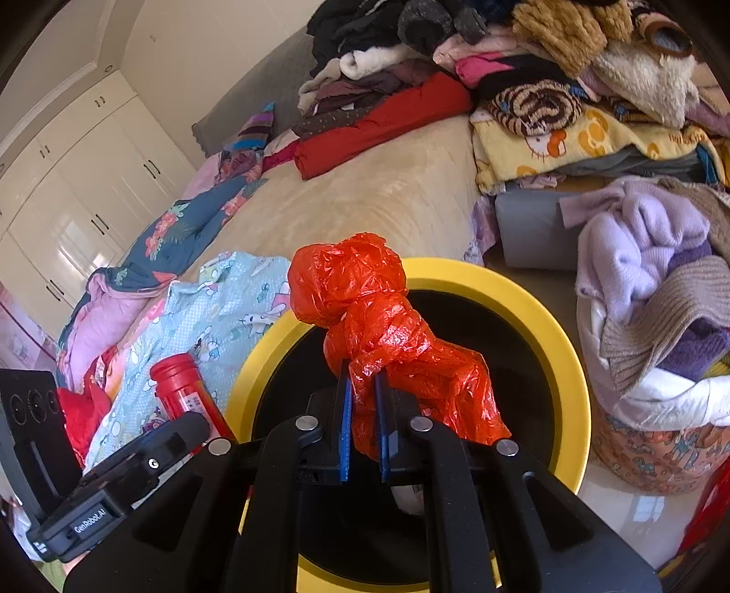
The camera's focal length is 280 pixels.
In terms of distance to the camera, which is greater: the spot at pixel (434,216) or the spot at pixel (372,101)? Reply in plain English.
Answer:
The spot at pixel (372,101) lies farther out.
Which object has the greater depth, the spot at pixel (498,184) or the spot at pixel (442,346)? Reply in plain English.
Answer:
The spot at pixel (498,184) is more distant.
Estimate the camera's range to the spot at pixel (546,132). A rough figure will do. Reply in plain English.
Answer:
42 cm from the camera.
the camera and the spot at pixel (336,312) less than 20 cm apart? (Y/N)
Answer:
Y
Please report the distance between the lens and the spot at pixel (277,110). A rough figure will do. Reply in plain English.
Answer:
I'd estimate 131 cm.
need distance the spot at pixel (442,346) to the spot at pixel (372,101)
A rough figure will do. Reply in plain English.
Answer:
About 82 cm, straight-line.
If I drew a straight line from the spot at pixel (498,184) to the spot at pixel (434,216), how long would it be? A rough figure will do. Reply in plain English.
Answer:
Approximately 25 cm.
